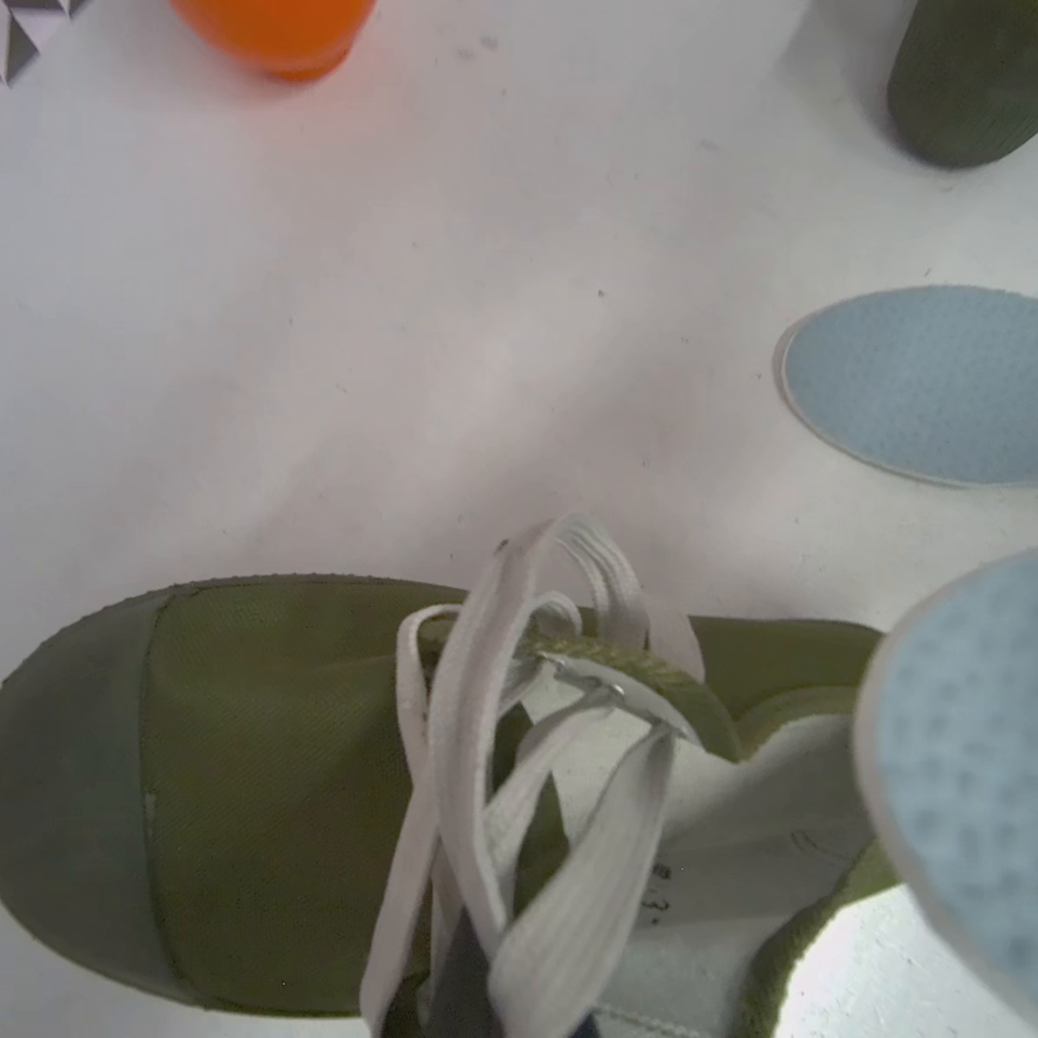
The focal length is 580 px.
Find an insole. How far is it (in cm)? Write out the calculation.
Location: (957, 383)
Edges: (1013, 482), (1034, 299)
Size in the image = √((1034 − 1013)² + (482 − 299)²) = 184 px
Physical size ≈ 6.9 cm
Depth = focal length × physical size ÷ size in the image = 580 × 6.9 ÷ 184 = 21.8 cm
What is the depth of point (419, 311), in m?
0.248
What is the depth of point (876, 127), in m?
0.253
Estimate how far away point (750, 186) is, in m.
0.252
